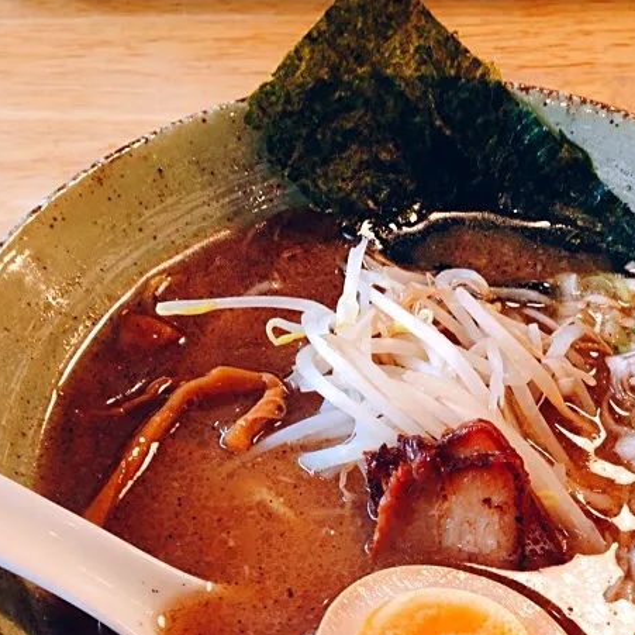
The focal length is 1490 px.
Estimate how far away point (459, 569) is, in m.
0.330
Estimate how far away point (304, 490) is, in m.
0.345
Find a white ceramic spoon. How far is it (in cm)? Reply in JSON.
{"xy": [23, 537], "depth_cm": 29.4}
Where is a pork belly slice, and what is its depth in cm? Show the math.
Pixel: (458, 503)
Opposite edges: (368, 476), (559, 537)
Size in pixels = sqrt((559 - 368)**2 + (537 - 476)**2) = 201 px
Actual size ~ 4.5 cm
Distance = focal length * actual size / size in pixels = 1490 * 4.5 / 201 = 33.4 cm
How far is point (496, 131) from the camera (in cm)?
38.1
